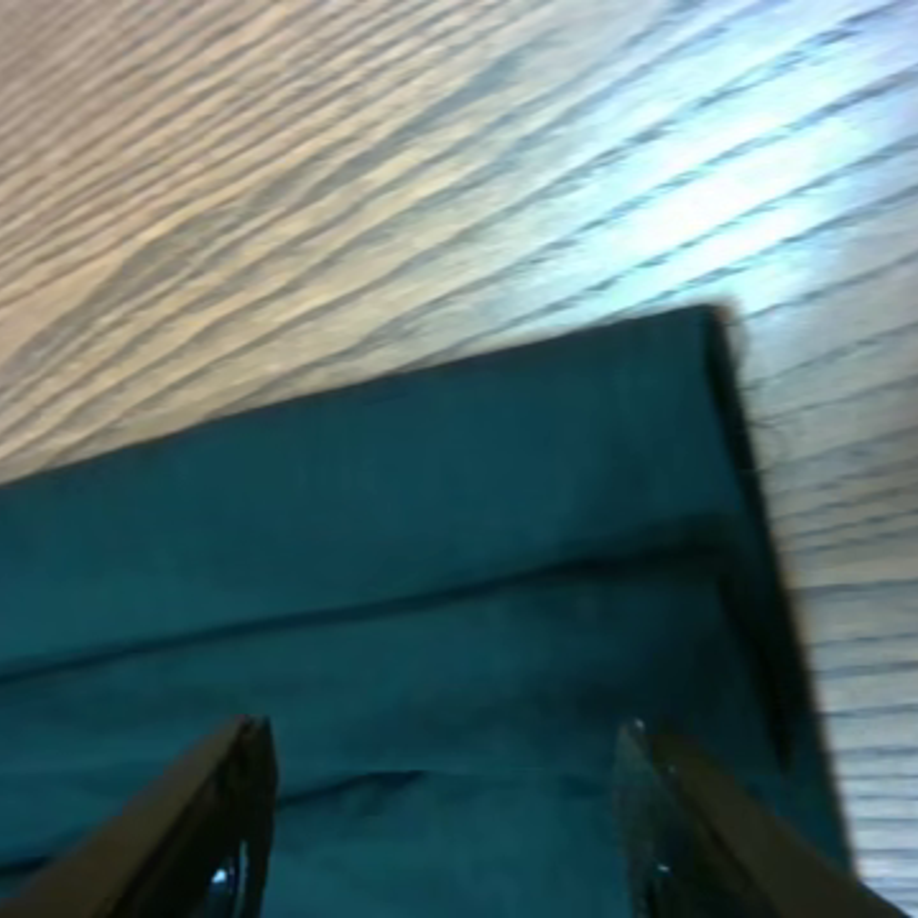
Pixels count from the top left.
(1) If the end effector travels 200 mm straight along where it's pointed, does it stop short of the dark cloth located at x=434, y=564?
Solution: No
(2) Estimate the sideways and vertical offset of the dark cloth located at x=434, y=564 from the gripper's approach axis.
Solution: Left by 2 mm, down by 35 mm
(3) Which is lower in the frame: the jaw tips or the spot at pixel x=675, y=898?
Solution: The spot at pixel x=675, y=898
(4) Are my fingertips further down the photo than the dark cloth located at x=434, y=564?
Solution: Yes
